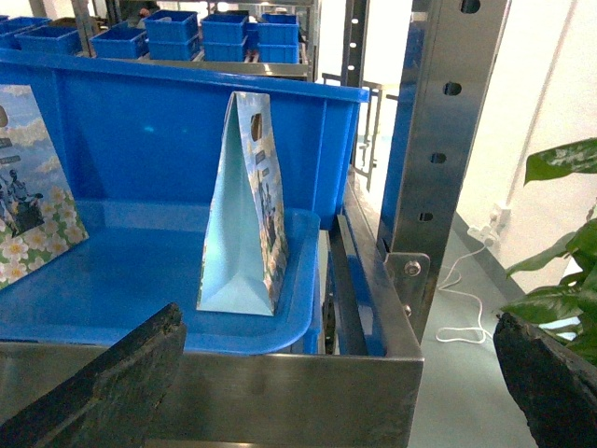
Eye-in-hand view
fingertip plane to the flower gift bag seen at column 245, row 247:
15.2 centimetres
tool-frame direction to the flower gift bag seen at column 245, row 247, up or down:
down
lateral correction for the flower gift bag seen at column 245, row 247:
left
